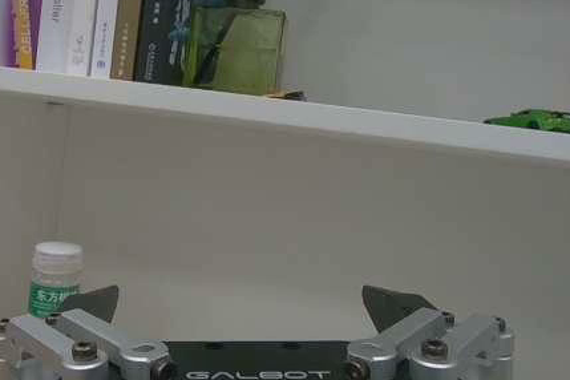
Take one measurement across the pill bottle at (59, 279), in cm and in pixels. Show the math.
Real size ~ 3.8 cm
Endpoints: (32, 278), (78, 281)
Size in pixels = sqrt((78 - 32)**2 + (281 - 278)**2) = 46 px
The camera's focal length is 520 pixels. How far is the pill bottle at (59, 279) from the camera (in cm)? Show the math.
Distance = focal length * real size / size in pixels = 520 * 3.8 / 46 = 43.0 cm
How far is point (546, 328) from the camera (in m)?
0.583
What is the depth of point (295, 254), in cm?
61.6
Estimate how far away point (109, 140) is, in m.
0.641
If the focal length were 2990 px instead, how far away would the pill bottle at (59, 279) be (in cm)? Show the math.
Distance = focal length * real size / size in pixels = 2990 * 3.8 / 46 = 247.0 cm
